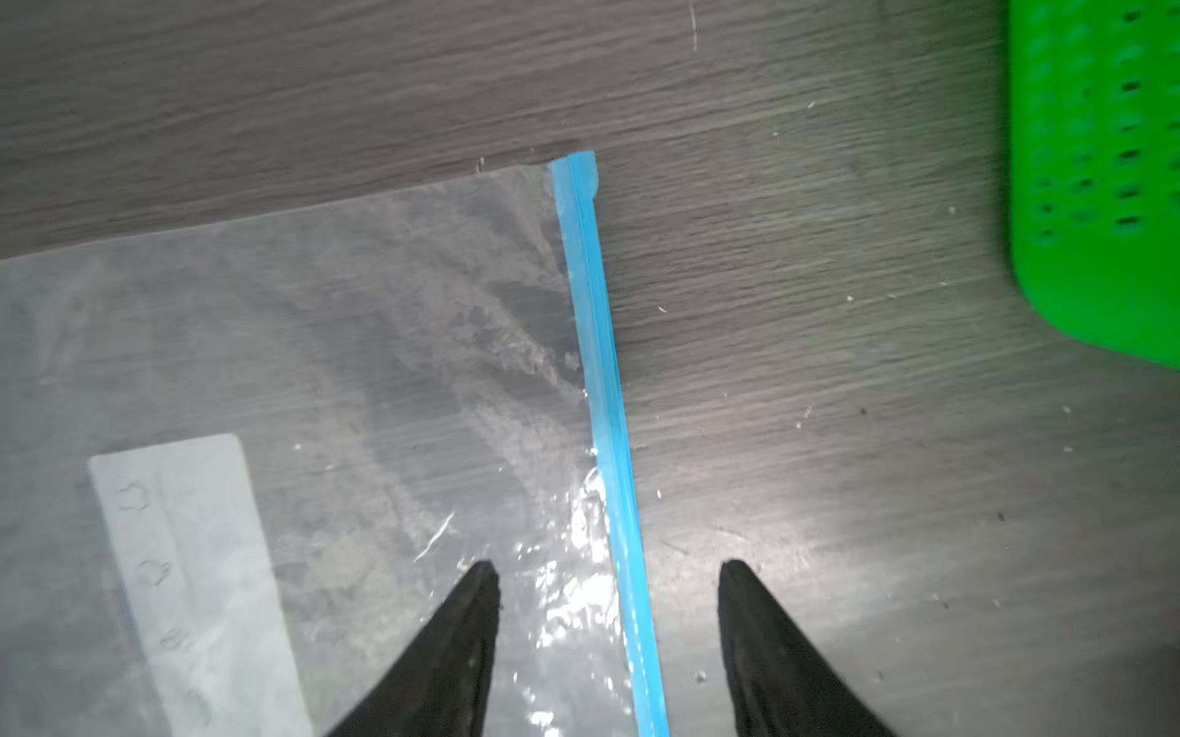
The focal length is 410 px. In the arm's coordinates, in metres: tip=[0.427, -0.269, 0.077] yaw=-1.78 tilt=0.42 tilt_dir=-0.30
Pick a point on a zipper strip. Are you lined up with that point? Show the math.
Zipper strip: at (592, 332)
Going straight down, the gripper lands at: (595, 501)
Gap right in the image ≈ -0.001 m
Gap up in the image ≈ 0.055 m
Image right, in the arm's axes = (cos(yaw), sin(yaw)) = (cos(-1.78), sin(-1.78)) = (-0.208, -0.978)
Image up, in the arm's axes = (-sin(yaw), cos(yaw)) = (0.978, -0.208)
Move = gap right × image right + gap up × image up = -0.001 × (-0.208, -0.978) + 0.055 × (0.978, -0.208) = (0.054, -0.010) m
New position = tip + move = (0.427, -0.269) + (0.054, -0.010) = (0.481, -0.279) m
Distance to move = √(0.054² + (-0.010)²) = 0.055 m
Lined up (within 0.02 m)? 0.055 ≥ 0.02, so no
